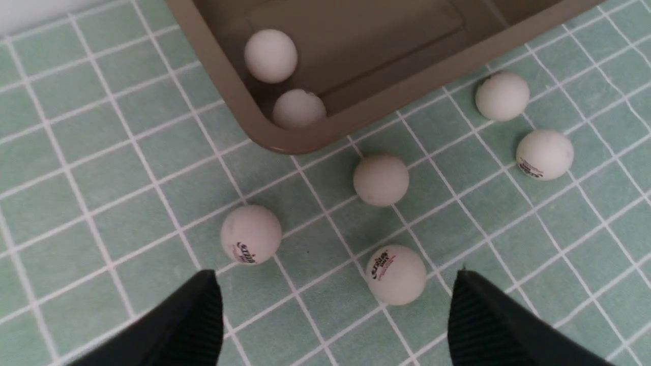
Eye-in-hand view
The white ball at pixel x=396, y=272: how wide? 39 millimetres wide.
